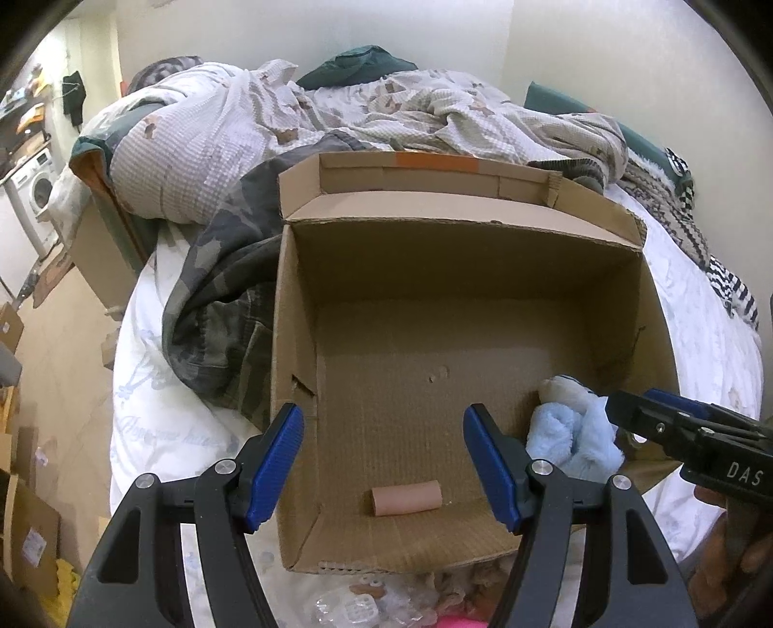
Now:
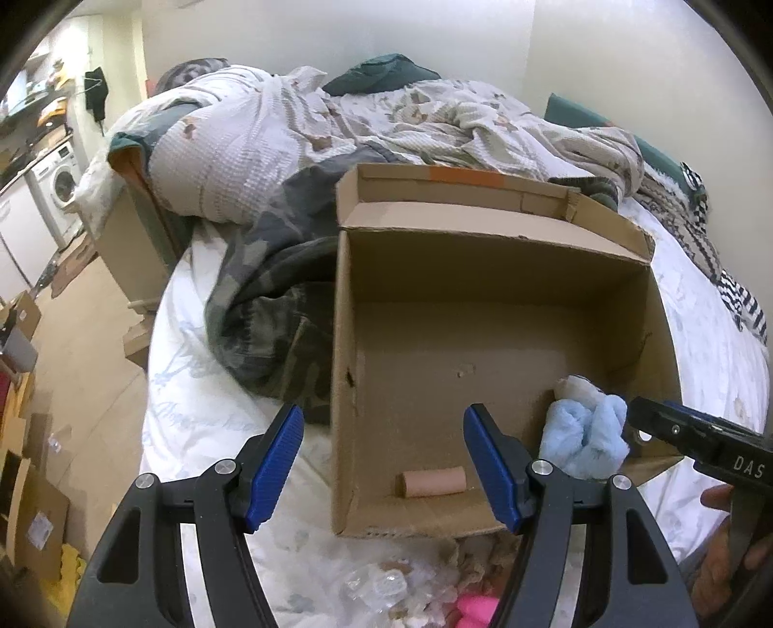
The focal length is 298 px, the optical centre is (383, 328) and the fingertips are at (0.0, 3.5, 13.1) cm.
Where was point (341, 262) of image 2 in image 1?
[282, 259]
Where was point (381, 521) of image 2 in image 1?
[340, 551]
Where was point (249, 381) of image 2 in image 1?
[205, 393]
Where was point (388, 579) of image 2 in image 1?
[358, 604]
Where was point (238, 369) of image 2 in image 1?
[193, 380]
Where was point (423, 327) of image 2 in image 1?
[390, 328]
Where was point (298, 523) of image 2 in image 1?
[263, 545]
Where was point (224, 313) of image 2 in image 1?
[174, 321]
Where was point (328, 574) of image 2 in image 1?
[297, 596]
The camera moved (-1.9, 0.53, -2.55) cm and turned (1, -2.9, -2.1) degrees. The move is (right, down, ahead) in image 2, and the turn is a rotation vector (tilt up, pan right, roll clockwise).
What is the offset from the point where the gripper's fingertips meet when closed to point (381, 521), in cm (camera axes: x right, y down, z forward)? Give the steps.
Same point in image 1: (340, 551)
Lens distortion: too large to triangulate
Depth ≈ 14.6 cm
Right of the camera ≈ -0.1 cm
Down from the camera ≈ 11.1 cm
Offset = (right, down, depth) − fingertips = (-0.1, 11.1, 14.6) − (0.0, 3.5, 13.1) = (-0.1, 7.6, 1.5) cm
Would closing now pinch that exact spot? no
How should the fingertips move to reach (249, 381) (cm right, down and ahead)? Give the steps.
Same point in image 1: (205, 393)
Lens distortion: too large to triangulate
Depth ≈ 24.3 cm
Right of the camera ≈ -11.9 cm
Down from the camera ≈ 4.7 cm
Offset = (right, down, depth) − fingertips = (-11.9, 4.7, 24.3) − (0.0, 3.5, 13.1) = (-11.9, 1.2, 11.2) cm
Would closing now pinch that exact spot? no
